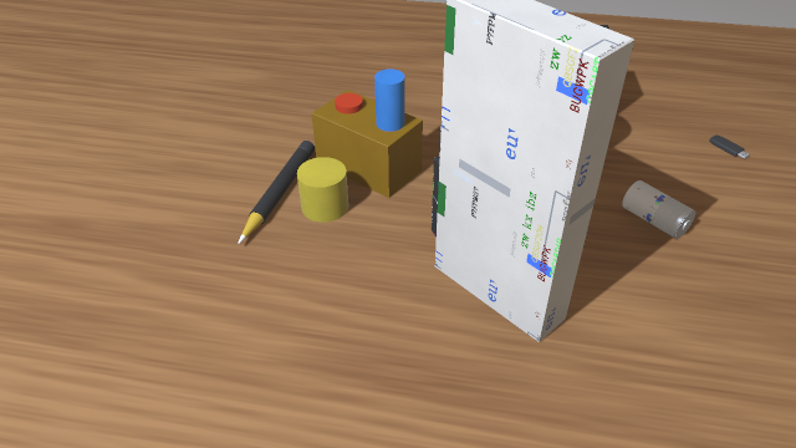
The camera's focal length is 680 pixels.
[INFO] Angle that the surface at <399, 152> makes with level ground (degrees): 90
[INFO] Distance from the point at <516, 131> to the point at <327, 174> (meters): 0.203
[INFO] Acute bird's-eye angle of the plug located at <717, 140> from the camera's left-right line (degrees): 54
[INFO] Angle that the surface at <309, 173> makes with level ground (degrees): 0
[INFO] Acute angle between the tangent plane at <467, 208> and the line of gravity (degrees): 0
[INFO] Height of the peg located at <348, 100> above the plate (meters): 0.006
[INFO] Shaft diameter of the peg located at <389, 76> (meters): 0.024
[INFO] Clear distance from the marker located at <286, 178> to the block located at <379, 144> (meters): 0.007
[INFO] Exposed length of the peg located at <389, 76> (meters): 0.044
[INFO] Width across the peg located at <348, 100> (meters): 0.024
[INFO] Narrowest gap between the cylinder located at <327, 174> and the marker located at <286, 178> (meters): 0.017
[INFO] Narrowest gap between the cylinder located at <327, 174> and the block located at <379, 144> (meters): 0.021
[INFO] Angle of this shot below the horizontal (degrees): 42
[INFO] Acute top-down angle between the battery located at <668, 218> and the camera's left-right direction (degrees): 50
